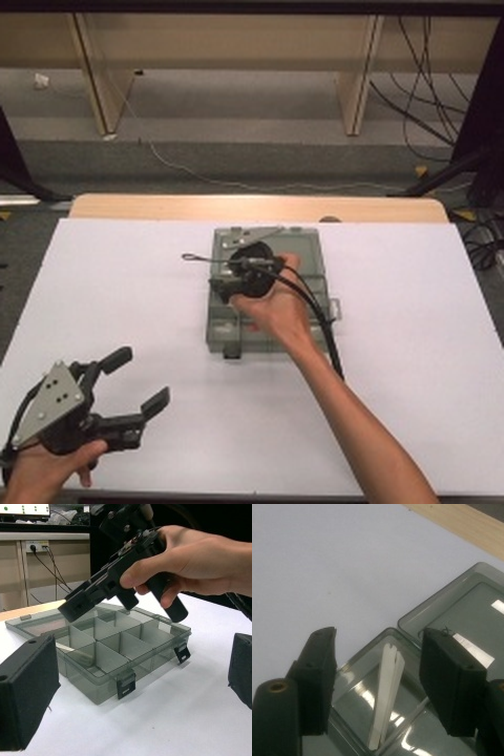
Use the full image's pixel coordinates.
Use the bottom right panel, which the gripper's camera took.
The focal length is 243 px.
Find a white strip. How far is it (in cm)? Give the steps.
Location: (387, 691)
Endpoints: (374, 748), (395, 647)
Span in pixels = sqrt((395 - 374)^2 + (748 - 647)^2) = 103 px
True span: about 6.9 cm
Depth = focal length * true span / span in pixels = 243 * 6.9 / 103 = 16.3 cm
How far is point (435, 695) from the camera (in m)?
0.086
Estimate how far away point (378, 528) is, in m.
0.290
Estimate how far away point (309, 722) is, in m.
0.076
